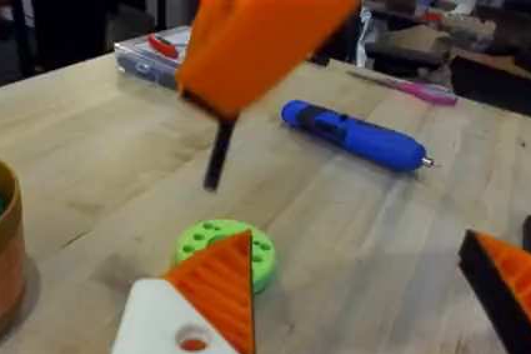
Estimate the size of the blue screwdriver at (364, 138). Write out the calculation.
Physical size: about 21.9 cm
Endpoints: (285, 106), (433, 166)
Size in the image = sqrt((433 - 285)^2 + (166 - 106)^2) = 160 px
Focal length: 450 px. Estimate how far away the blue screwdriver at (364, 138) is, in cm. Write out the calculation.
Depth = focal length * physical size / size in the image = 450 * 21.9 / 160 = 61.6 cm
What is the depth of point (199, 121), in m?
0.63
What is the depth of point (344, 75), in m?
0.88
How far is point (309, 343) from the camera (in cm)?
35.6
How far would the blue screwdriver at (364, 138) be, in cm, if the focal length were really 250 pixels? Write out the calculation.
Depth = focal length * physical size / size in the image = 250 * 21.9 / 160 = 34.2 cm
